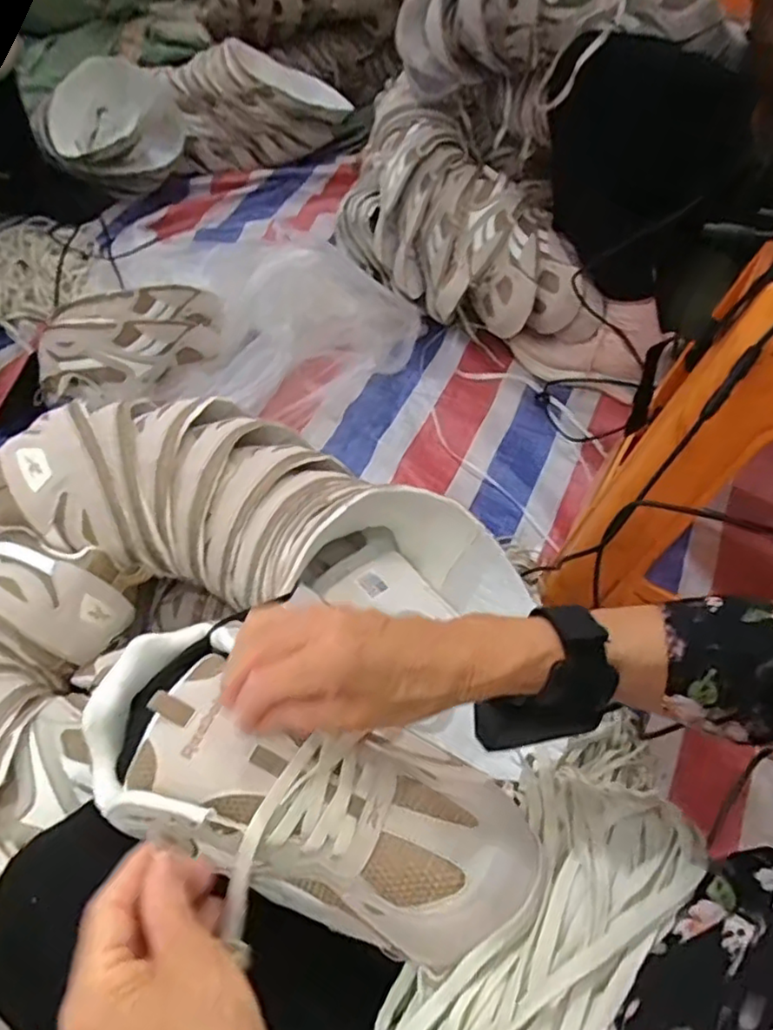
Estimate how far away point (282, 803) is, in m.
0.331
